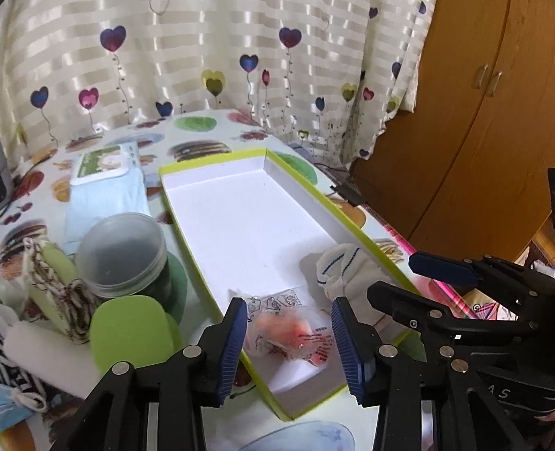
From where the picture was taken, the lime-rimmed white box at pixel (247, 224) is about 26.2 centimeters away.
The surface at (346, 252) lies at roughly 19.0 centimeters from the camera.
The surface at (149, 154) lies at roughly 35.3 centimeters from the camera.
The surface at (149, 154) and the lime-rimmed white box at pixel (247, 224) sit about 23.0 centimeters from each other.
